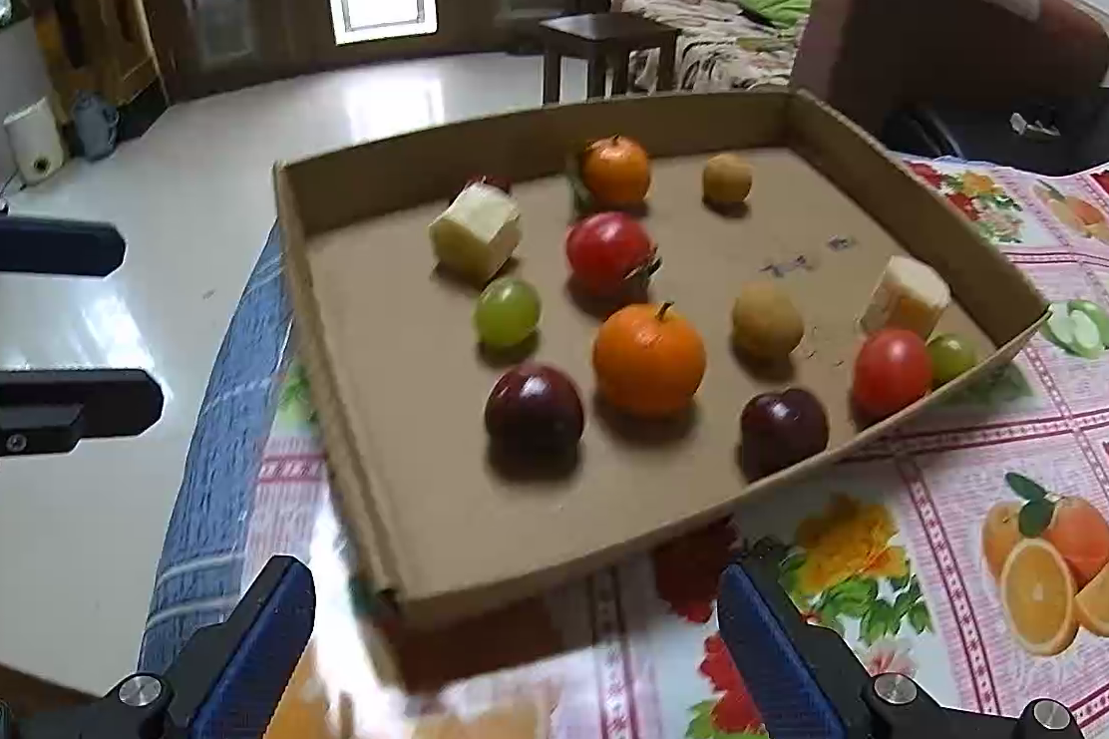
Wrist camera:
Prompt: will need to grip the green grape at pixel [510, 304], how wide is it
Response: Maybe 0.023 metres.

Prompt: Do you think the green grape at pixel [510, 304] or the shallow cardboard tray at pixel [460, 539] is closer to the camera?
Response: The closer one is the shallow cardboard tray.

